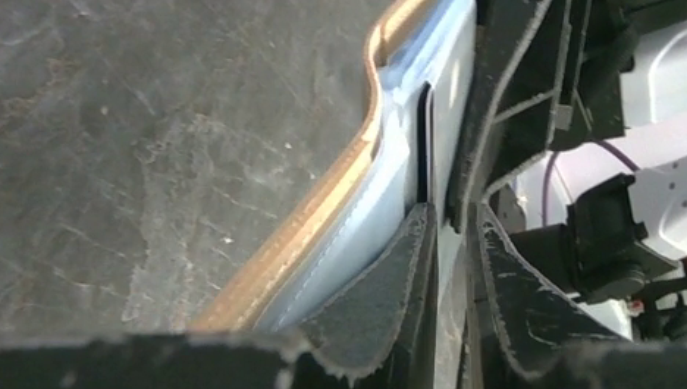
- Please report the distance between the lens and the spot at x=328, y=107.
- 38.8 centimeters from the camera.
- Distance from the spot at x=328, y=107 to the spot at x=565, y=228?
- It's about 26.0 centimeters.
- How far away does the spot at x=458, y=228 sit from the point where this was shot?
- The depth is 17.2 centimeters.
